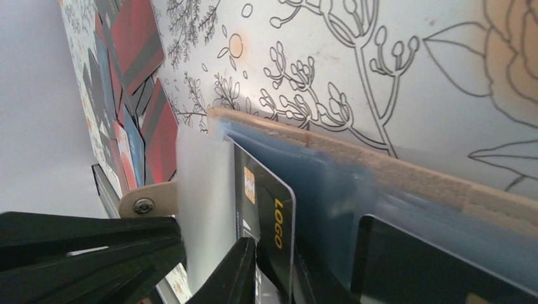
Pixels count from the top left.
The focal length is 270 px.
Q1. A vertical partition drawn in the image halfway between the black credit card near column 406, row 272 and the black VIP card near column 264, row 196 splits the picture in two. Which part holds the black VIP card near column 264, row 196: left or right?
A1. left

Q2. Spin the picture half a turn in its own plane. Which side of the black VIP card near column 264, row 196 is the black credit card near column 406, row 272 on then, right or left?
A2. left

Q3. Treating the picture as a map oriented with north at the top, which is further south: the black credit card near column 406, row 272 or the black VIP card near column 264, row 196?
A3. the black credit card

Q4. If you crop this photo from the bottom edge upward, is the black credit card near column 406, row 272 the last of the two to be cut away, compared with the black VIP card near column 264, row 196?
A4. no

